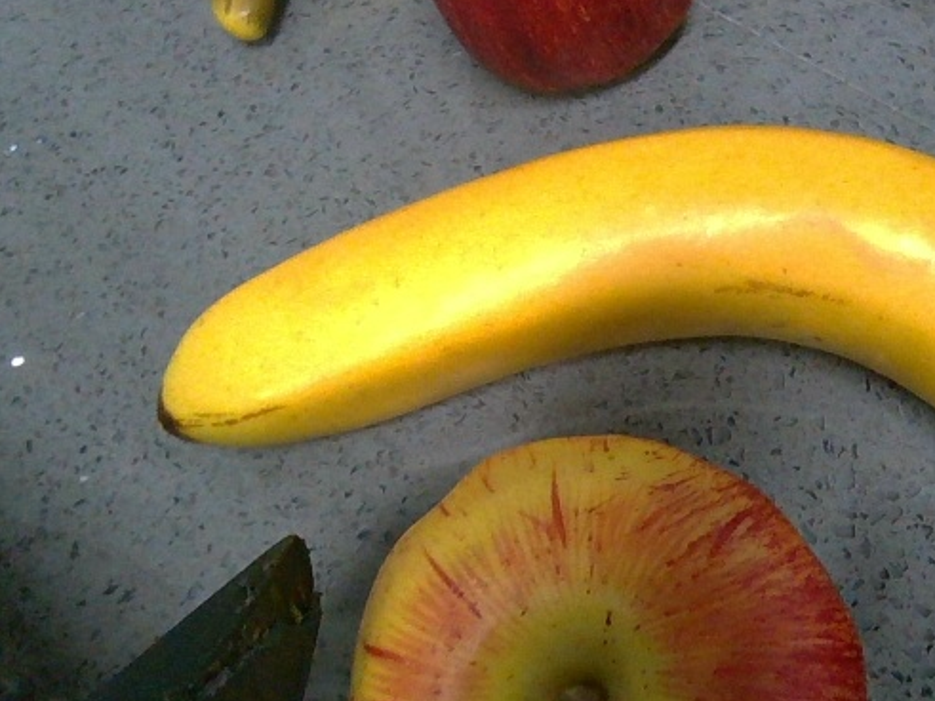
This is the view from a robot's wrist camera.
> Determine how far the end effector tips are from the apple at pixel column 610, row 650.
17 mm
